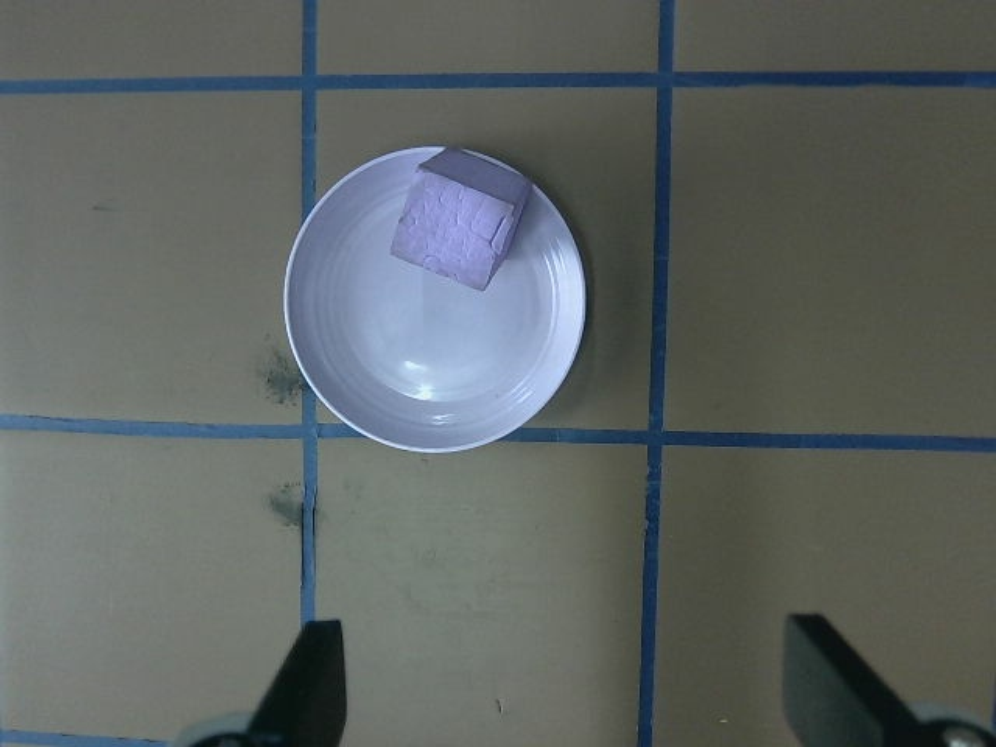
Between the plate and the purple block, the lens is nearest to the purple block.
To fit around the purple block, the fingers should spread 0.068 m.
